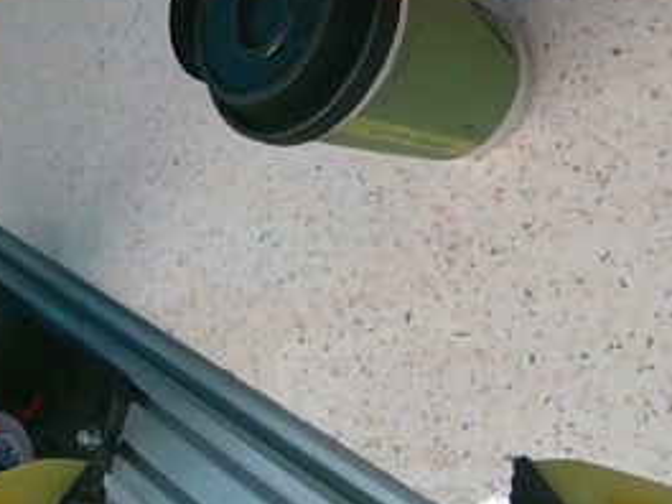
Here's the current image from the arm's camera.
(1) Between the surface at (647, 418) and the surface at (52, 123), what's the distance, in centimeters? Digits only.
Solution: 44.0
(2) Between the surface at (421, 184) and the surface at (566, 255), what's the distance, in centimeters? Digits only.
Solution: 7.8
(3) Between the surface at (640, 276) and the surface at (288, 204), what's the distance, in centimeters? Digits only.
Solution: 18.3
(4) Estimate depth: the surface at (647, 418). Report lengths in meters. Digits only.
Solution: 0.352
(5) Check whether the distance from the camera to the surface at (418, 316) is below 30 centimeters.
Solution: No
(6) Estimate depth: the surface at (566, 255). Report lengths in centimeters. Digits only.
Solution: 38.0
